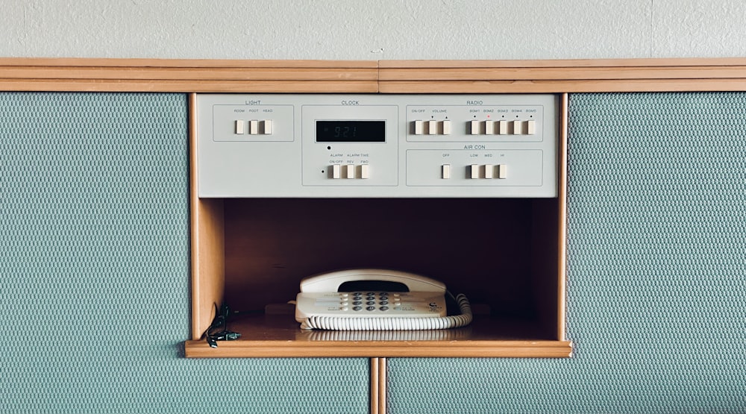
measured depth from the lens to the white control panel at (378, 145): 102.5 centimetres
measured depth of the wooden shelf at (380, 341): 101.3 centimetres
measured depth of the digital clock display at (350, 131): 102.3 centimetres
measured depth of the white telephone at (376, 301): 112.7 centimetres
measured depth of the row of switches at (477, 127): 101.5 centimetres
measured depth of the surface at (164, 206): 100.9 centimetres
